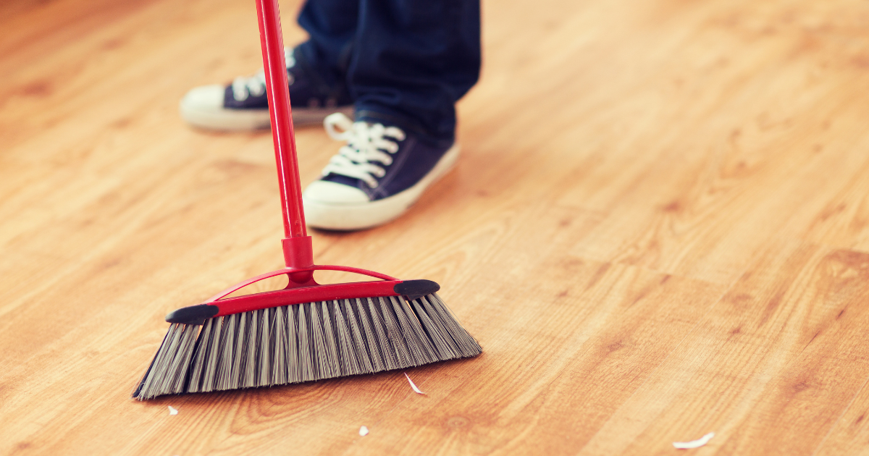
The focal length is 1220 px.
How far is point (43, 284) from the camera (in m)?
1.465
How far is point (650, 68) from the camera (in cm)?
206.4
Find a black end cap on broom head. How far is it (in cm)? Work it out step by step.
Location: (192, 314)
Edges: (166, 318), (219, 310)
Span in pixels = √((219 − 166)² + (318 − 310)²) = 54 px
Real span ≈ 5.6 cm
Depth = focal length × real span / span in pixels = 1220 × 5.6 / 54 = 126.5 cm
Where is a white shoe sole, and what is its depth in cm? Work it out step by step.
Location: (240, 118)
Edges: (178, 109), (352, 114)
Span in pixels = √((352 − 178)² + (114 − 109)²) = 174 px
Real span ≈ 26.7 cm
Depth = focal length × real span / span in pixels = 1220 × 26.7 / 174 = 187.2 cm
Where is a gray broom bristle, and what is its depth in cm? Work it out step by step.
Location: (305, 346)
Edges: (148, 366), (461, 327)
Span in pixels = √((461 − 148)² + (366 − 327)²) = 315 px
Real span ≈ 33.2 cm
Depth = focal length × real span / span in pixels = 1220 × 33.2 / 315 = 128.6 cm
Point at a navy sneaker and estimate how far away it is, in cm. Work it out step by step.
Location: (255, 100)
Edges: (179, 109), (347, 90)
Span in pixels = √((347 − 179)² + (109 − 90)²) = 169 px
Real span ≈ 25.7 cm
Depth = focal length × real span / span in pixels = 1220 × 25.7 / 169 = 185.5 cm
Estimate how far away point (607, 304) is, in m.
1.397
